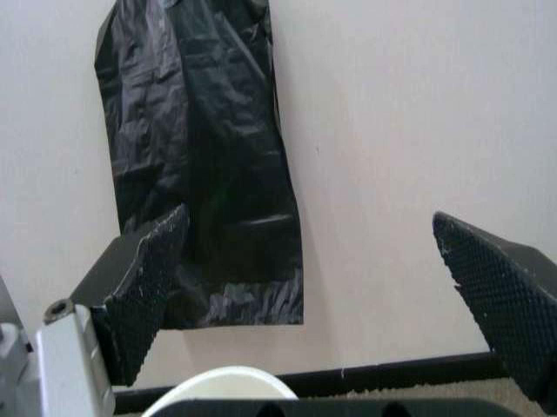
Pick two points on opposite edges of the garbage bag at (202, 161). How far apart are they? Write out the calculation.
Real span ~ 30.5 cm
Opposite edges: (113, 175), (284, 150)
Apparent span = sqrt((284 - 113)**2 + (175 - 150)**2) = 173 px
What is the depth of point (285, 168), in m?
0.450
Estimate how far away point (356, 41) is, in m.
0.470
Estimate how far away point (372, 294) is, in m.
0.583
